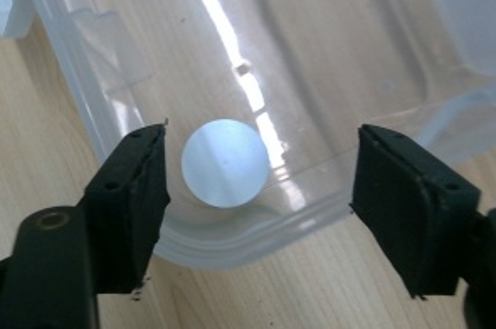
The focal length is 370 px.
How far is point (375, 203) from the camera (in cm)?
9.0
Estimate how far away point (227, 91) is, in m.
0.224
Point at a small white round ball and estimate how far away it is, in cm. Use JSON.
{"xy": [224, 161], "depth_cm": 16.1}
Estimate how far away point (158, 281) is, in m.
0.211
